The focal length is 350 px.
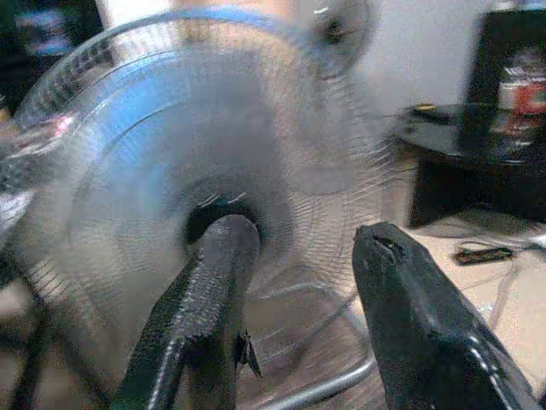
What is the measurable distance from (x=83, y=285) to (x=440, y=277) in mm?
339

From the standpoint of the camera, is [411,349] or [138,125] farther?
[138,125]

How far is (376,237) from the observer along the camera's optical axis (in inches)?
3.37

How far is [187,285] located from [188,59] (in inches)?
11.95

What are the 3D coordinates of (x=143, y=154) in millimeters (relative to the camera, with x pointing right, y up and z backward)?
(-118, 47, -312)

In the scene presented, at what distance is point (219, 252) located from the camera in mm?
75

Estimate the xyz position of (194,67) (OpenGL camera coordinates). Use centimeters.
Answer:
(-7.5, 13.0, -32.2)

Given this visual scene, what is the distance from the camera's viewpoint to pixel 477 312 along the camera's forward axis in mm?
62

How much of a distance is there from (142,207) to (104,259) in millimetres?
61

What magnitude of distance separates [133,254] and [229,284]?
0.280 m

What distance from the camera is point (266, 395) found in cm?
51.8

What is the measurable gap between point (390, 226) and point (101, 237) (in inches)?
11.83

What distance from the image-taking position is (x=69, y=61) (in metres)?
0.306

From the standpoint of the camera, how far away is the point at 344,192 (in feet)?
1.280

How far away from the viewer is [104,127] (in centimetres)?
31.0

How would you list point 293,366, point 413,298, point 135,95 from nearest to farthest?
point 413,298
point 135,95
point 293,366

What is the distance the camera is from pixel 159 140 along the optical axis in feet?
1.025

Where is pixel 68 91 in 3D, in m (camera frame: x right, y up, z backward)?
(-0.183, 0.102, -0.306)

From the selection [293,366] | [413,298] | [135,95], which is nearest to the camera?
[413,298]

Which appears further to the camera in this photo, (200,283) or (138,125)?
(138,125)

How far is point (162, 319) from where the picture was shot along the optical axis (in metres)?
0.061

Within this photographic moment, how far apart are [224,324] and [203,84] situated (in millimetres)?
298

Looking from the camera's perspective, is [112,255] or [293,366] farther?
[293,366]
